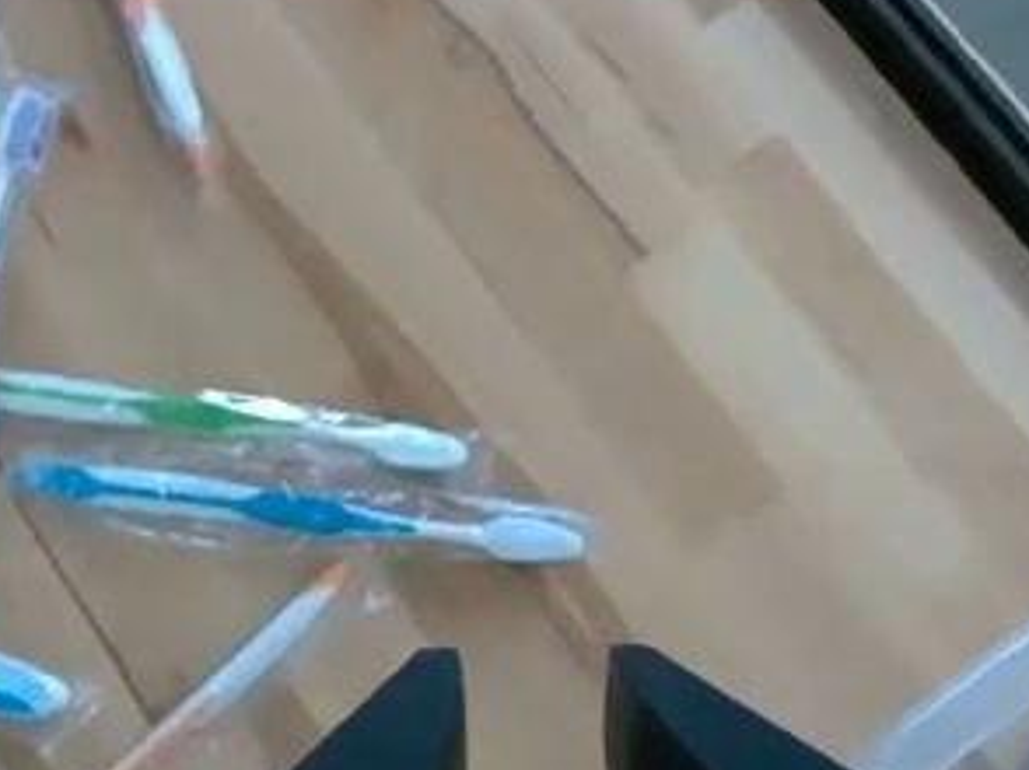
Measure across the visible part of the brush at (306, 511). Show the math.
Real span ≈ 18.5 cm
Edges: (11, 474), (581, 547)
Span in pixels = √((581 − 11)² + (547 − 474)²) = 575 px
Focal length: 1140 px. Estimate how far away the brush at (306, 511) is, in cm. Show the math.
Depth = focal length × real span ÷ span in pixels = 1140 × 18.5 ÷ 575 = 36.7 cm
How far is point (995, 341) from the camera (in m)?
0.414
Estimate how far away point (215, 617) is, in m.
0.362
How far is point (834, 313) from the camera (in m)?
0.413
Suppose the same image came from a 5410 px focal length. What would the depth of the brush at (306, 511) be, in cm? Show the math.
Depth = focal length × real span ÷ span in pixels = 5410 × 18.5 ÷ 575 = 174.1 cm
